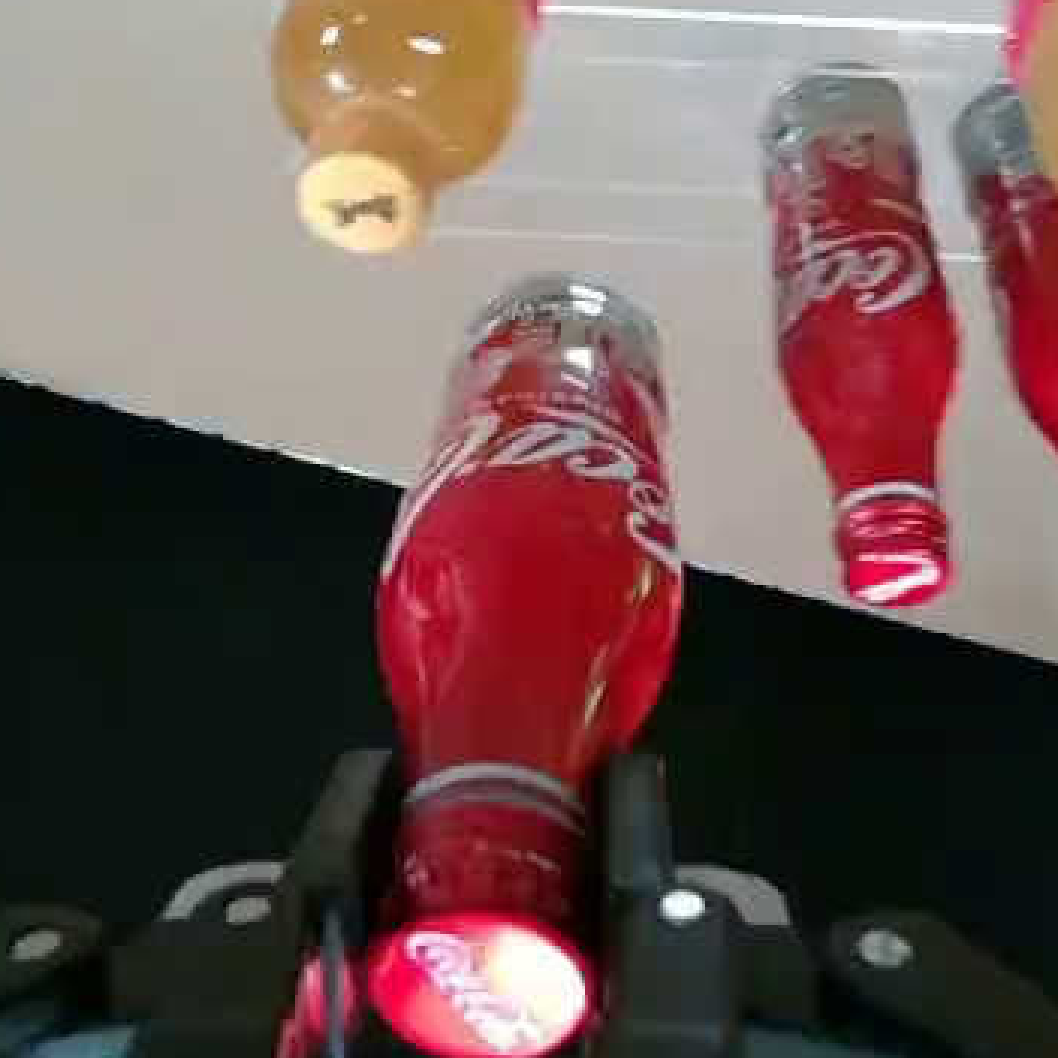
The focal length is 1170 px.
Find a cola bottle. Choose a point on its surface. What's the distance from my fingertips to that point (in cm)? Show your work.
Where the fingertips would meet: at (504, 812), depth ≈ 15.6 cm
Cola bottle: at (532, 574), depth ≈ 16.8 cm
Ahead = object depth − fingertip depth = 16.8 − 15.6 = 1.2 cm
Right of the fingertips ≈ 0.3 cm
Down from the fingertips ≈ -3.0 cm
Straight-line distance = √(ahead² + right² + down²) = √(1.2² + 0.3² + (-3.0)²) = 3.2 cm
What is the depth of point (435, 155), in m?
0.270
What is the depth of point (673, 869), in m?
0.116
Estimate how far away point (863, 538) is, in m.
0.289
